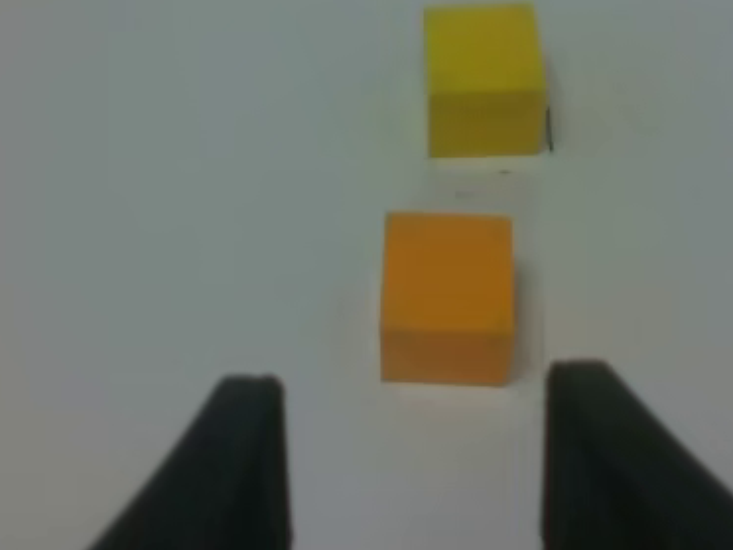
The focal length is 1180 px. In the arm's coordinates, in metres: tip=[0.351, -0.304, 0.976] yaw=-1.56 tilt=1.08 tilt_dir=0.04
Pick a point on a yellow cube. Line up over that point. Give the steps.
Yellow cube: pixel (485, 68)
Where the gripper would land: below the image
Gap right in the image ≈ 0.028 m
Gap up in the image ≈ 0.226 m
Image right, in the arm's axes = (cos(yaw), sin(yaw)) = (cos(-1.56), sin(-1.56)) = (0.011, -1.000)
Image up, in the arm's axes = (-sin(yaw), cos(yaw)) = (1.000, 0.011)
Move = gap right × image right + gap up × image up = 0.028 × (0.011, -1.000) + 0.226 × (1.000, 0.011) = (0.226, -0.026) m
Goal = tip + move = (0.351, -0.304) + (0.226, -0.026) = (0.577, -0.330) m
Length of the move = √(0.226² + (-0.026)²) = 0.227 m
Lined up to begin with (within 0.02 m)? 0.227 ≥ 0.02, so no
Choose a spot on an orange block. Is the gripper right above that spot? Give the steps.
Orange block: pixel (446, 324)
Where the gripper would land: below the image
Gap right in the image ≈ 0.008 m
Gap up in the image ≈ 0.128 m
Image right, in the arm's axes = (cos(yaw), sin(yaw)) = (cos(-1.56), sin(-1.56)) = (0.011, -1.000)
Image up, in the arm's axes = (-sin(yaw), cos(yaw)) = (1.000, 0.011)
Move = gap right × image right + gap up × image up = 0.008 × (0.011, -1.000) + 0.128 × (1.000, 0.011) = (0.128, -0.007) m
Goal = tip + move = (0.351, -0.304) + (0.128, -0.007) = (0.479, -0.311) m
Length of the move = √(0.128² + (-0.007)²) = 0.128 m
Lined up (within 0.02 m)? 0.128 ≥ 0.02, so no
